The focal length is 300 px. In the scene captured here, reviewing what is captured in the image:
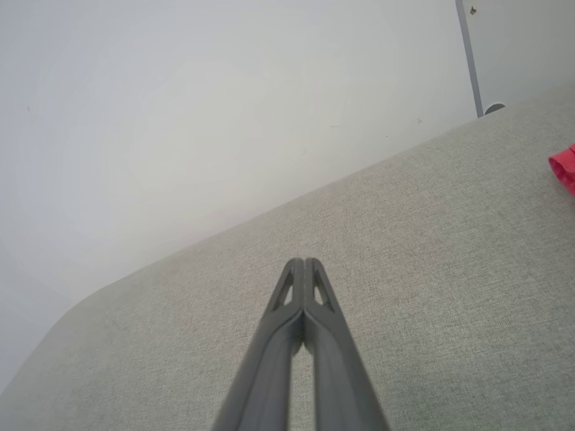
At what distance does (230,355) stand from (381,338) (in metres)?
0.133

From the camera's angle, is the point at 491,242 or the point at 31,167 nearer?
the point at 491,242

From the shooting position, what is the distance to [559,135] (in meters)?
0.259

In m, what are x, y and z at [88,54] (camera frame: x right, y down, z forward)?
(-0.350, -0.283, 0.517)

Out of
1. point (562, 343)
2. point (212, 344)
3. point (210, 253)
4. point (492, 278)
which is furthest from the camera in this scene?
point (210, 253)

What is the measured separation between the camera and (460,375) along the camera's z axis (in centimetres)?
16.0

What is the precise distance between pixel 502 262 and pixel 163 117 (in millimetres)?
603

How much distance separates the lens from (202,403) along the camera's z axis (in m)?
0.235

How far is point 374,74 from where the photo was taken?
0.522m

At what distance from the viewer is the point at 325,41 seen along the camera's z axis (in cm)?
49.8

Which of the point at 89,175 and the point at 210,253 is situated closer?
the point at 210,253

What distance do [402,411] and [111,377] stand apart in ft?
1.016

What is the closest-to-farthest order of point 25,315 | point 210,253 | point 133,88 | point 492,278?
point 492,278 < point 210,253 < point 133,88 < point 25,315

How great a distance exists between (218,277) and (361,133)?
404 mm

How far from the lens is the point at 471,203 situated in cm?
24.5

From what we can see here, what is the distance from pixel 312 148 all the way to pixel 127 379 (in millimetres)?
486

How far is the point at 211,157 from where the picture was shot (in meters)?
0.635

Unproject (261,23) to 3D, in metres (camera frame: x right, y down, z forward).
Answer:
(-0.044, -0.323, 0.489)

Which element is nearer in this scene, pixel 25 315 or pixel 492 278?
pixel 492 278

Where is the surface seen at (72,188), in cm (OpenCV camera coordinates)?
(-48.4, -6.0, 67.2)

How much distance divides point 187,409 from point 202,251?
24.3 cm

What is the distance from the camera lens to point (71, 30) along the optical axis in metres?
0.494

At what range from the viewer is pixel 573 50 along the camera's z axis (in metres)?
0.470
